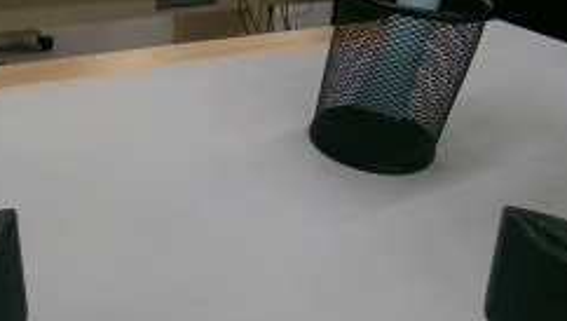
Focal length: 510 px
Which lies at a shorter distance from the camera: the point at x=256, y=10 or the point at x=190, y=87? the point at x=190, y=87
Tell me which of the point at x=78, y=118 and the point at x=12, y=284 sits nearer to the lens. the point at x=12, y=284
What distance is the point at x=380, y=247 from the camera at? about 26.3 centimetres
What's the z-distance of the point at x=99, y=94 from the camera? about 36.4 centimetres
